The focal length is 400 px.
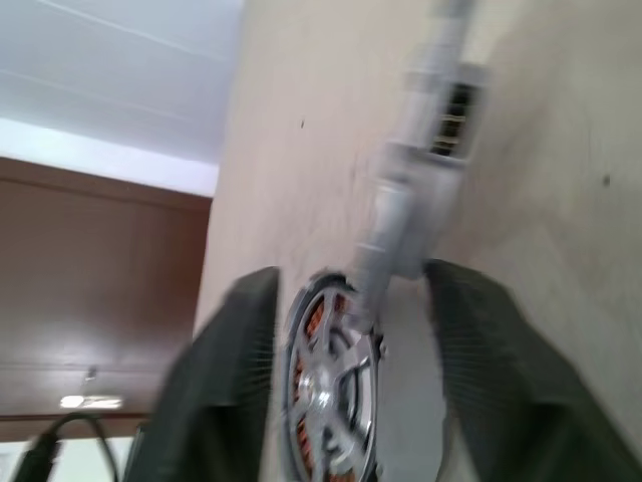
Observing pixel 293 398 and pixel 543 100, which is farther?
pixel 293 398

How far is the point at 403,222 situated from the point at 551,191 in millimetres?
45

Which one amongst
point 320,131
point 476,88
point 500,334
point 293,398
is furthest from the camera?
point 320,131

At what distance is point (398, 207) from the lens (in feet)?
0.31

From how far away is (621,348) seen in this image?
8.7 cm

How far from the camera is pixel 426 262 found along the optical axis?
3.61 inches

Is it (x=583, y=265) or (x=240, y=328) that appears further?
(x=583, y=265)

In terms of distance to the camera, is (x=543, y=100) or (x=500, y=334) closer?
(x=500, y=334)

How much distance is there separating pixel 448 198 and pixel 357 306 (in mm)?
36

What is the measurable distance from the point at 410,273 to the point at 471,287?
19 mm

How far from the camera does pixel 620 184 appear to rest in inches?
3.59

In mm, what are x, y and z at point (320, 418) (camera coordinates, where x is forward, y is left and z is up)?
(164, -2, -73)

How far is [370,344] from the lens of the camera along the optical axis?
142 mm

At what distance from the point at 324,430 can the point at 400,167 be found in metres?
0.11

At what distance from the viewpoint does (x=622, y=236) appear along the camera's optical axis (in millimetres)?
90

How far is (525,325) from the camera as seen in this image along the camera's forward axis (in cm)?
7.0

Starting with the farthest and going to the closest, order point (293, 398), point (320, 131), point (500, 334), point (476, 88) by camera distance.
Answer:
point (320, 131) > point (293, 398) > point (476, 88) > point (500, 334)

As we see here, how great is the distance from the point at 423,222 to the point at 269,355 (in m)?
0.05

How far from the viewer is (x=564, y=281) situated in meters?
0.10

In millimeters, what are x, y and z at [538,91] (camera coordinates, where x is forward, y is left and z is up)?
(113, -64, 43)

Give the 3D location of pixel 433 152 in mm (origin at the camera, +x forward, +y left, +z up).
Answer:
(96, -29, 22)

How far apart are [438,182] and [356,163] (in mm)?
124

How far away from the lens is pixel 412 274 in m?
0.10
